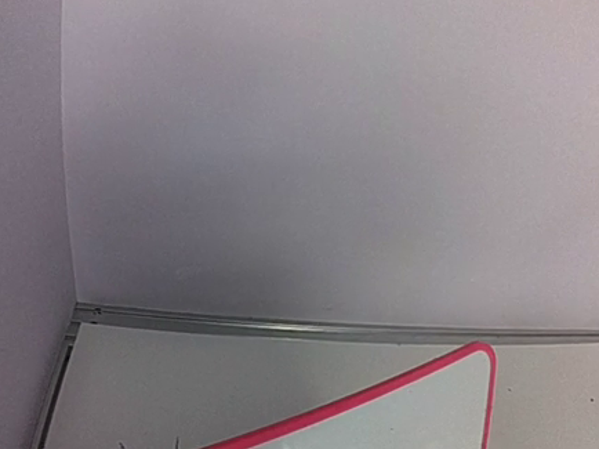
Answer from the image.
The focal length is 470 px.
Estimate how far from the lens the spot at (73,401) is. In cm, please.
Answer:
Depth: 48.8 centimetres.
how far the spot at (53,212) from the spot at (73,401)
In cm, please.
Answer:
Best guess: 22.9 centimetres.
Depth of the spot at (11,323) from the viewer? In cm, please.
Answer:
The spot at (11,323) sits about 40.2 centimetres away.
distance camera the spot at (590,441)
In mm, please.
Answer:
563 millimetres, roughly.
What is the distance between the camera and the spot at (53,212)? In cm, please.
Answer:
Its depth is about 51.6 centimetres.
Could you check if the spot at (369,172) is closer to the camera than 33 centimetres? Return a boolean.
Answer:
false
